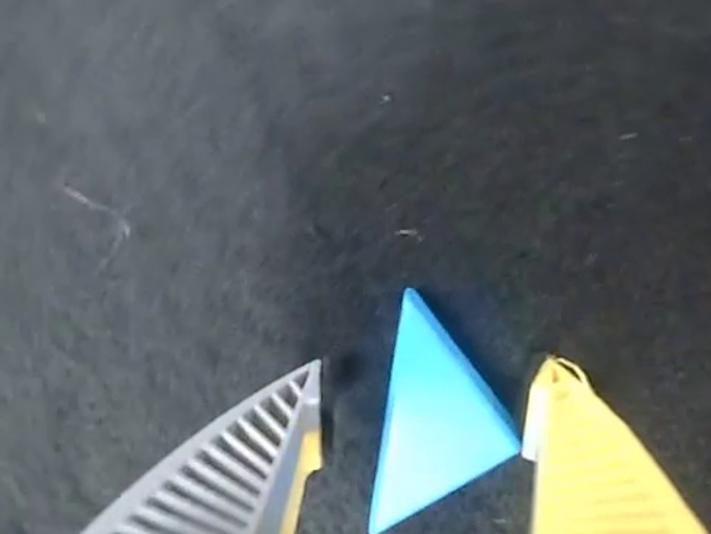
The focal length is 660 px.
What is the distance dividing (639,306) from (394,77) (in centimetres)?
5.0

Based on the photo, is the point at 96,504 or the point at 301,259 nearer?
the point at 301,259

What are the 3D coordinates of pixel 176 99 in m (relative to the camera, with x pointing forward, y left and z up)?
(0.105, 0.028, 0.026)

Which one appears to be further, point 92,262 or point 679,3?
point 92,262

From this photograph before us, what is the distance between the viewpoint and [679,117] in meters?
0.091

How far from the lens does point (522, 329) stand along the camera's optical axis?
0.338ft

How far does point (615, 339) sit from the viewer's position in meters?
0.102

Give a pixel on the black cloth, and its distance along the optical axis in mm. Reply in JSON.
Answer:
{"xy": [204, 114], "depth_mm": 104}

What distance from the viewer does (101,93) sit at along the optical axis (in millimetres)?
108

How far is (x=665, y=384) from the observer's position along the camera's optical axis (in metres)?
0.103

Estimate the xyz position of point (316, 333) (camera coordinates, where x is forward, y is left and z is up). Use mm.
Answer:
(108, 6, -11)

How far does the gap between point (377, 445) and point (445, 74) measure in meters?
0.062

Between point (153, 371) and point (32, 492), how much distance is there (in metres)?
0.039

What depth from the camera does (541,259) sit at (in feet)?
0.326

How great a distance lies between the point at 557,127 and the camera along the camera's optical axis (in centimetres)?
9.3

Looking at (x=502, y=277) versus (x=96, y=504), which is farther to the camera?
(x=96, y=504)

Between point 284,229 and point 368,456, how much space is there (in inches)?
1.70

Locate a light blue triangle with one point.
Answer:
[434, 419]

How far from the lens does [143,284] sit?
109 mm
